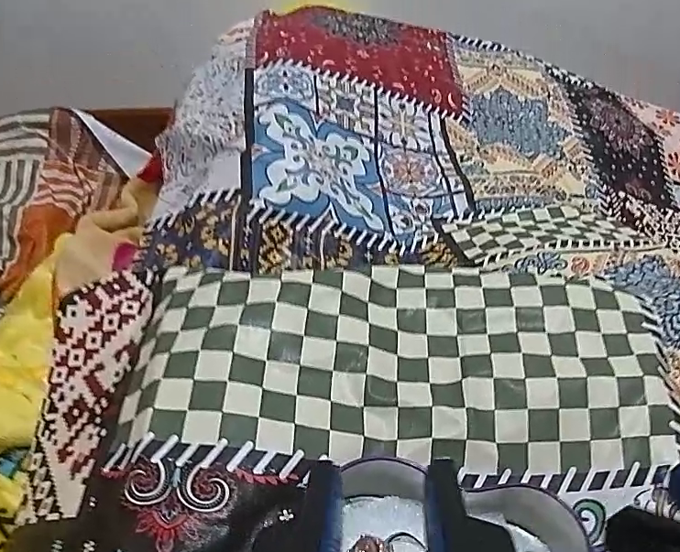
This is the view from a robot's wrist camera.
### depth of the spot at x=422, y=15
129 centimetres

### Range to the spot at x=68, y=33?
124 centimetres

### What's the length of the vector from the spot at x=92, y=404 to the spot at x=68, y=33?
134 centimetres

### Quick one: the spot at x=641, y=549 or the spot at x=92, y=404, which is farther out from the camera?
The spot at x=92, y=404

